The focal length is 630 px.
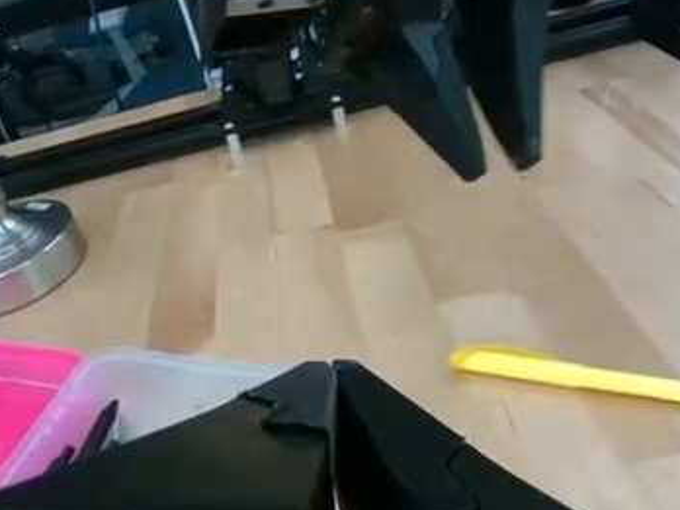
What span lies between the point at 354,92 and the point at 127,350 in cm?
38.4

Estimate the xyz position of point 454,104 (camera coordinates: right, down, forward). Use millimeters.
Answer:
(40, -54, 238)

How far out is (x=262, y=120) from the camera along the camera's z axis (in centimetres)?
63.3

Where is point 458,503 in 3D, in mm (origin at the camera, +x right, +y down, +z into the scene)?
(11, 24, 62)

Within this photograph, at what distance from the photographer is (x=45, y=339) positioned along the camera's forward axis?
1.411 feet

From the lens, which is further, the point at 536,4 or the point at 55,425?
the point at 55,425

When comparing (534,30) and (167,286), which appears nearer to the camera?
(534,30)

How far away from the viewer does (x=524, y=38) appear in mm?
252

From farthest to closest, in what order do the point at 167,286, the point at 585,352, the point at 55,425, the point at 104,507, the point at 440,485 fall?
the point at 167,286 → the point at 585,352 → the point at 55,425 → the point at 440,485 → the point at 104,507

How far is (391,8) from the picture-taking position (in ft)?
0.758

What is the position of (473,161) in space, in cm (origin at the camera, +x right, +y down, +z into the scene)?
(4.7, -3.4, 24.1)

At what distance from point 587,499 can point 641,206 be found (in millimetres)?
230

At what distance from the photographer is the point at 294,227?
49.4 centimetres

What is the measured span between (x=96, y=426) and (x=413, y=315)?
196 mm

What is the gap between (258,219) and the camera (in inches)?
20.25

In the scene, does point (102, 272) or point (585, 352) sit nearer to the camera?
point (585, 352)

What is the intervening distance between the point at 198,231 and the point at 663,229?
1.082 ft

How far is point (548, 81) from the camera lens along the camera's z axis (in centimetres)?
62.6

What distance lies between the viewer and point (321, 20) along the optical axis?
24.8 cm

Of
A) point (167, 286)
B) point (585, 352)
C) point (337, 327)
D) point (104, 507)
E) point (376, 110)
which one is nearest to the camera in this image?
point (104, 507)

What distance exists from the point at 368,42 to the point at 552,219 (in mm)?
244

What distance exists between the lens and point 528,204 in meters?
0.467

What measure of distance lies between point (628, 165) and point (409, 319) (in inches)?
8.45
